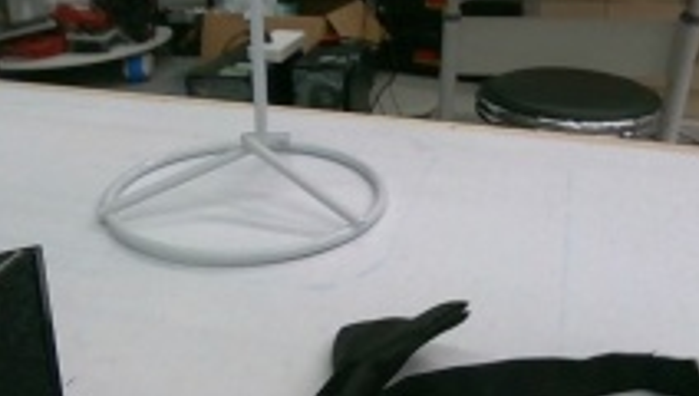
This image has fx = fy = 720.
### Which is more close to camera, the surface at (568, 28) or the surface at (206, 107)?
the surface at (206, 107)

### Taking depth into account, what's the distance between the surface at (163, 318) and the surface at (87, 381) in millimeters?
40 mm

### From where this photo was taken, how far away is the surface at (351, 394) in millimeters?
193 mm

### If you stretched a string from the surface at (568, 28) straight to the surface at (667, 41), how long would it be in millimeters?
249 mm

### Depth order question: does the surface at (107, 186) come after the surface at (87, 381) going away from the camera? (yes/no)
yes

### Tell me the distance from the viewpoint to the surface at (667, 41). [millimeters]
1892 mm

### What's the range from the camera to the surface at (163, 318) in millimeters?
256 mm

